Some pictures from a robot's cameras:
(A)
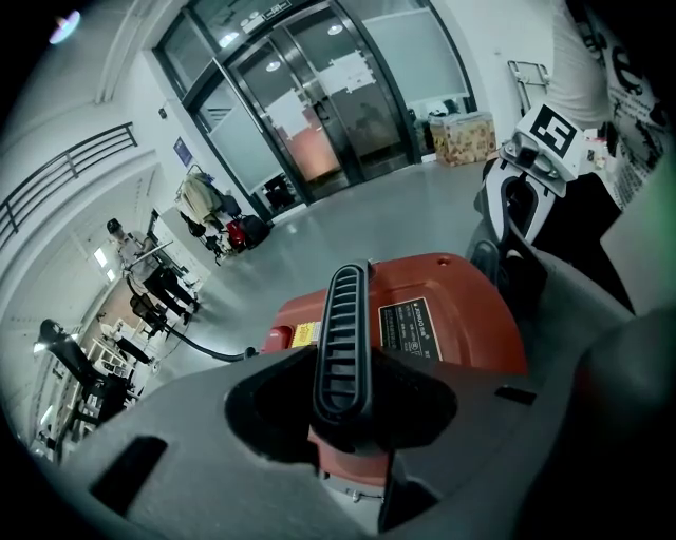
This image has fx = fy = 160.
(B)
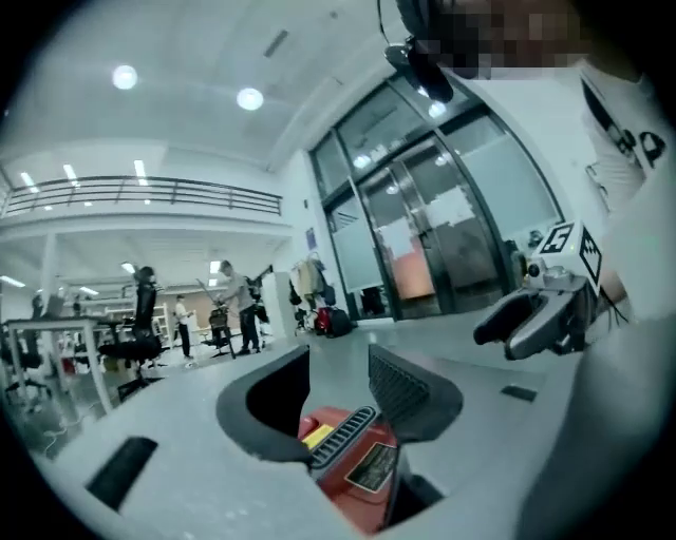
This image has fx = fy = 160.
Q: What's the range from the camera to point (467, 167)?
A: 5 feet
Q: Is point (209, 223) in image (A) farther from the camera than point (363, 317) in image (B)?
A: no
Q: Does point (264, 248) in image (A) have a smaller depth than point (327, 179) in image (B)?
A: yes
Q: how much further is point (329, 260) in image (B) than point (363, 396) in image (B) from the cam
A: 8 feet
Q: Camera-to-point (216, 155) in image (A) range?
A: 6 feet
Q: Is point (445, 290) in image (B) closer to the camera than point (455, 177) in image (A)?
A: no
